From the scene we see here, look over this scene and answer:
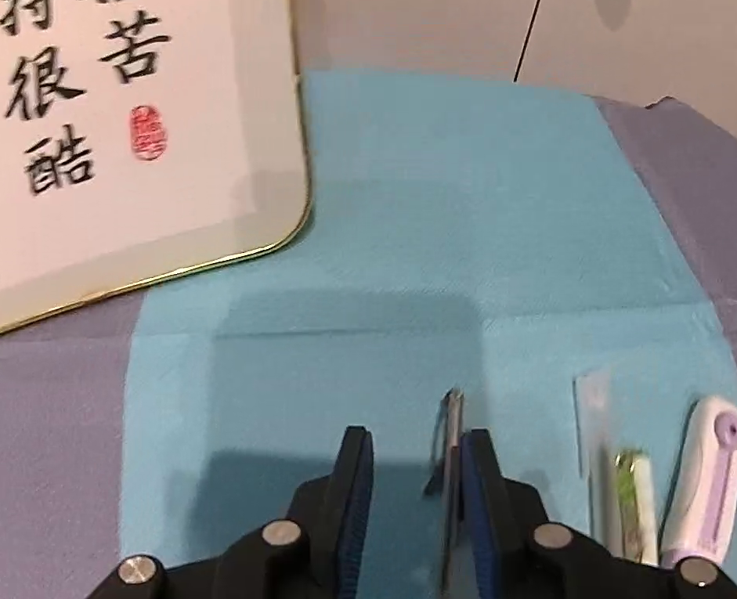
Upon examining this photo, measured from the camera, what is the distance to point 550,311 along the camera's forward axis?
0.593 feet

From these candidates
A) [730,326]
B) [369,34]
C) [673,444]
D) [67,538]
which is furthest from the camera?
[369,34]

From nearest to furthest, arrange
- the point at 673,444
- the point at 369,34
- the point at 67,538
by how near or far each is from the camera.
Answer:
the point at 67,538, the point at 673,444, the point at 369,34

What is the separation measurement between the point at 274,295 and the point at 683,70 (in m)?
0.50

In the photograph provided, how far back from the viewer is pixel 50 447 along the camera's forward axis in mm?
138

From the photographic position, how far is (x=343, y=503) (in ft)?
0.28

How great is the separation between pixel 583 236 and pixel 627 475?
0.380 ft

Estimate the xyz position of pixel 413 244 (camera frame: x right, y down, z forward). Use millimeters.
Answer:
(18, -23, 197)

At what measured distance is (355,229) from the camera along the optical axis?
20.0 cm

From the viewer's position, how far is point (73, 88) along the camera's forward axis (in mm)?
132

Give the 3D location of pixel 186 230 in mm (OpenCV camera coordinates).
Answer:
(-69, -26, 171)

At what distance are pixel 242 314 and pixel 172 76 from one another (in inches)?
3.55

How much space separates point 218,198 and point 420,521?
0.430ft

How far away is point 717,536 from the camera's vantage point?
0.12 metres

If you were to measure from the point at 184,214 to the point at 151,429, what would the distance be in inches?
3.05

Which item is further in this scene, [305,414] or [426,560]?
[305,414]

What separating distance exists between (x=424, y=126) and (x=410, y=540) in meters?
0.20

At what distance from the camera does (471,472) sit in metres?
0.10

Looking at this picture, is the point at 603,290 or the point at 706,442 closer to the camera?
the point at 706,442

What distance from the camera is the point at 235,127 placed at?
6.31 inches

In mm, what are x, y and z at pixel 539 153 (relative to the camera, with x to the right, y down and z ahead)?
(92, -82, 244)

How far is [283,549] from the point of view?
73 mm

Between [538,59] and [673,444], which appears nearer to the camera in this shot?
[673,444]
